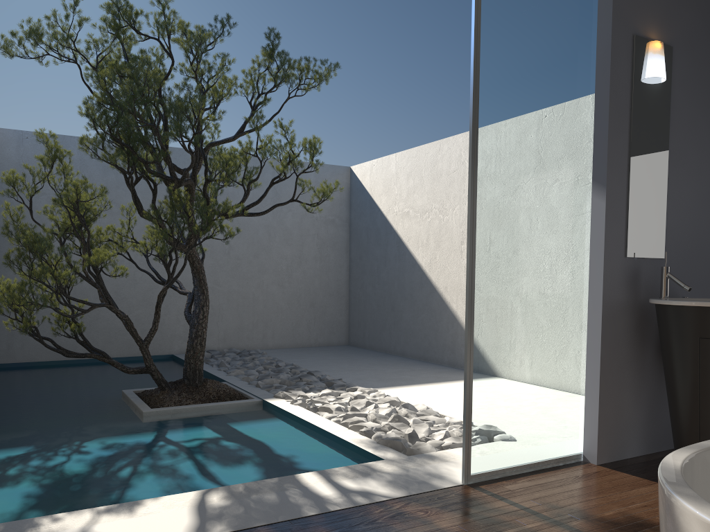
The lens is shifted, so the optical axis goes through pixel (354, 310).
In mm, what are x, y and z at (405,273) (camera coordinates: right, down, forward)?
(671, -497, 8185)

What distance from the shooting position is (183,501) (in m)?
2.93

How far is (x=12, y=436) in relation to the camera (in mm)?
4235

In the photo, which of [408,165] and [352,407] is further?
[408,165]

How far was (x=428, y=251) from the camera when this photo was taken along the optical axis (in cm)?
774

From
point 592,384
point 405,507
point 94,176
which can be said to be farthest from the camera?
point 94,176

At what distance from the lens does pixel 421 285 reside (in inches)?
310

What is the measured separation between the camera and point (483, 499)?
299 centimetres

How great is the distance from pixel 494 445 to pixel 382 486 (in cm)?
65

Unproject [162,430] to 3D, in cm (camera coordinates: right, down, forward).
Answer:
(-140, 87, 445)

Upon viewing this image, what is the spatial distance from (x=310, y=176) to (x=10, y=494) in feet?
22.1

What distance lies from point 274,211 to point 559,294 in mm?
5980

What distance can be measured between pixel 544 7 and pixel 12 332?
6741 millimetres

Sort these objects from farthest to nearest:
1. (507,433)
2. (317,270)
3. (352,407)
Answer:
(317,270)
(352,407)
(507,433)

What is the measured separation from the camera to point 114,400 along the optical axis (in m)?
5.49

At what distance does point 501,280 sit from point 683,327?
98 centimetres

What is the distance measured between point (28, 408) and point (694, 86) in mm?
5484

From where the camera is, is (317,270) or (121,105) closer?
(121,105)

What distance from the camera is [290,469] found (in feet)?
11.8

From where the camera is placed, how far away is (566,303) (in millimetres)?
3533

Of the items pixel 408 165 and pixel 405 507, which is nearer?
pixel 405 507

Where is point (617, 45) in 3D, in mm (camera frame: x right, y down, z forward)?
(1478, -1494, 3454)

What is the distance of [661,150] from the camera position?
12.1 feet
